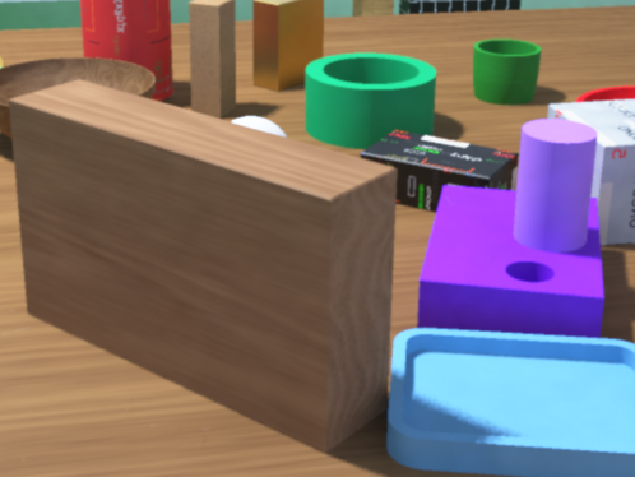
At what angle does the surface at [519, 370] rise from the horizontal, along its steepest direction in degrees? About 0 degrees.
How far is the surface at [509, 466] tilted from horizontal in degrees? About 90 degrees.
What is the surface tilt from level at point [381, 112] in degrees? About 90 degrees.
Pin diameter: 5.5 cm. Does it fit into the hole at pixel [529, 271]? No.
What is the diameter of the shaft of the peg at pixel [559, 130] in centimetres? About 4.1 cm.
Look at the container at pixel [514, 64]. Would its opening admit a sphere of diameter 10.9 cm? No.
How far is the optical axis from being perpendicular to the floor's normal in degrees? About 24 degrees.
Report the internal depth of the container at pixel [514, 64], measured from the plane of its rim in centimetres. About 4.2 cm.
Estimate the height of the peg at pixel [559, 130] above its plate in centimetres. About 6.4 cm.
